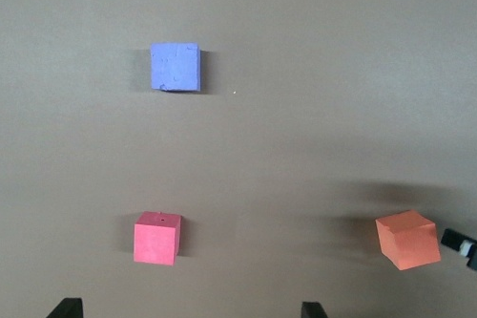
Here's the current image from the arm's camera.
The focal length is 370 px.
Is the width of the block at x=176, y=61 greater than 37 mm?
Yes.
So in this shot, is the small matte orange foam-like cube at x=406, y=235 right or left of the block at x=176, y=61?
Right.
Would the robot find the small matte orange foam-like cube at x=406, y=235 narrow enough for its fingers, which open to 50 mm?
No.
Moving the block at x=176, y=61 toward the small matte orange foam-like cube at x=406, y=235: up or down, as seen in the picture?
Down.
